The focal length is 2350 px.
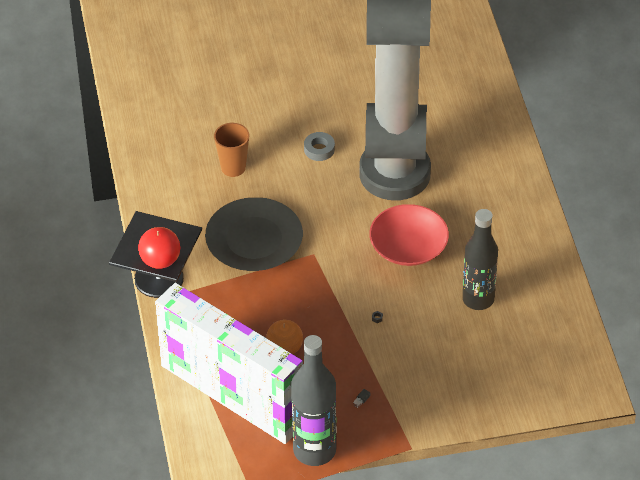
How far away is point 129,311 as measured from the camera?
5533mm

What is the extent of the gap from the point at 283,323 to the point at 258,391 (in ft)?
0.66

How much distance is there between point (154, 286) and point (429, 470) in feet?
3.64

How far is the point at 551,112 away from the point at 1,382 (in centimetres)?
156.8

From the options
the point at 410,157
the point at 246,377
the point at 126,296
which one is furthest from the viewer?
the point at 126,296

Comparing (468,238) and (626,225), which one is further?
(626,225)

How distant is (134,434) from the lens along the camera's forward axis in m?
5.30

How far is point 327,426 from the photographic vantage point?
13.223 feet

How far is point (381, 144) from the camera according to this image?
4417mm

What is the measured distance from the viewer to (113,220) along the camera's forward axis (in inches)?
225.19

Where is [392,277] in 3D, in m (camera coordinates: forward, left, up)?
(4.385, -0.135, -0.070)

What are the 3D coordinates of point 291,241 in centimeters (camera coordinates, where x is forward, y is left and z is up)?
(443.0, 5.4, -0.3)

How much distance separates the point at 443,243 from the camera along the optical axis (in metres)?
4.41

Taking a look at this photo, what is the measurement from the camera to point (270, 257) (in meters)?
4.41

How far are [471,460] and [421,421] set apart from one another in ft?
3.62

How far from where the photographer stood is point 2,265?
18.468 ft

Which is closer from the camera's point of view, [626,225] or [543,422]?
[543,422]
